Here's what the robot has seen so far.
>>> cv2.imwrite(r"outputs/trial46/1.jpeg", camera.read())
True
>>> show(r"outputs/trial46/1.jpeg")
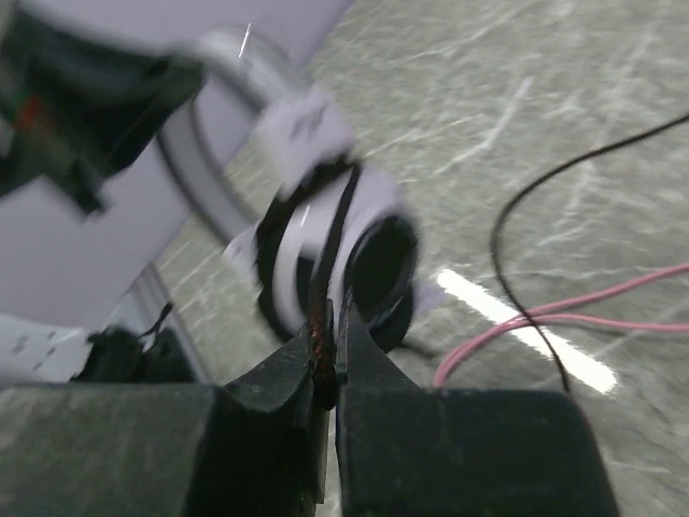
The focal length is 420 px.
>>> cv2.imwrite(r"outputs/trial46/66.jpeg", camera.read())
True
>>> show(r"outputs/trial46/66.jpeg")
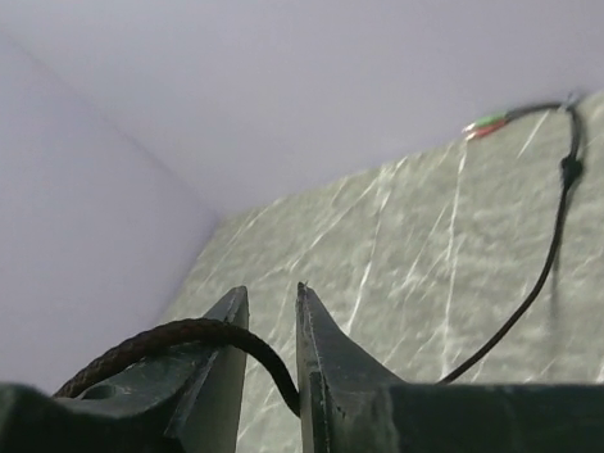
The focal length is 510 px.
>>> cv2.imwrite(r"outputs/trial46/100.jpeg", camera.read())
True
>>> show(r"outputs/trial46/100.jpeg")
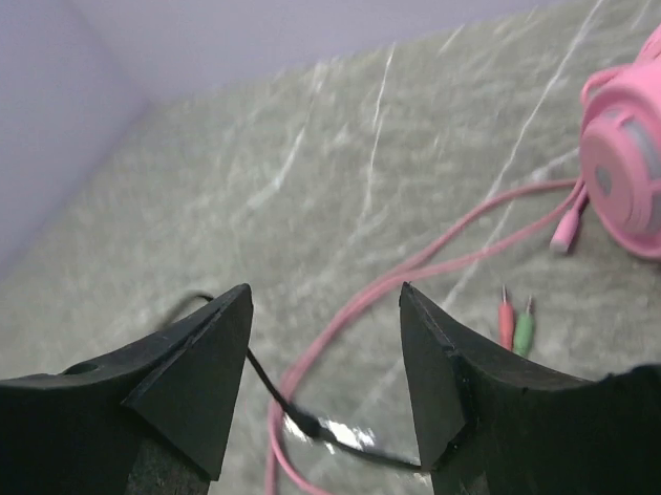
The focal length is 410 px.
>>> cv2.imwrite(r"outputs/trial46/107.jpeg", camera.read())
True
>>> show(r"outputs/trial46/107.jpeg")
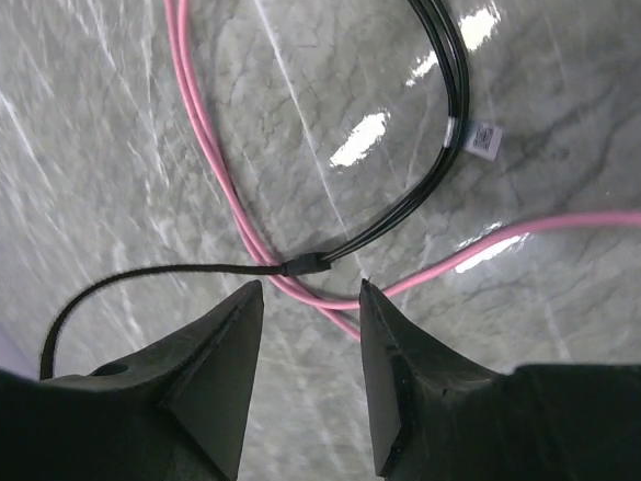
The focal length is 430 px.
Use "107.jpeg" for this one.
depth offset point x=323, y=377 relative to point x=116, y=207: -4 centimetres
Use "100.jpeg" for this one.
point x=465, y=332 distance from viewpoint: 10 centimetres
